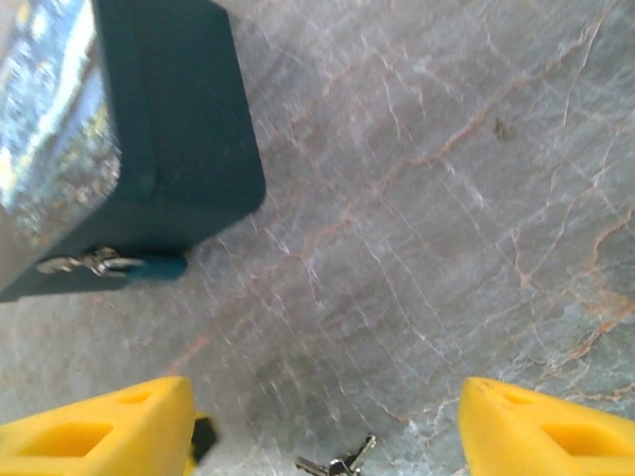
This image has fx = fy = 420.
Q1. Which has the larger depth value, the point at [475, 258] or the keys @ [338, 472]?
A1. Farther: the keys @ [338, 472]

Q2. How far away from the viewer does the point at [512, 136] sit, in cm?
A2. Looks like 13 cm.

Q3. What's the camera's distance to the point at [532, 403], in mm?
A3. Maybe 76 mm.

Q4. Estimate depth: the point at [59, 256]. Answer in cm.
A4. Its depth is about 19 cm.

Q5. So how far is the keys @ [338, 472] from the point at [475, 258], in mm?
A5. They're about 105 mm apart.

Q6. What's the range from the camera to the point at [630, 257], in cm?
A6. 11 cm.

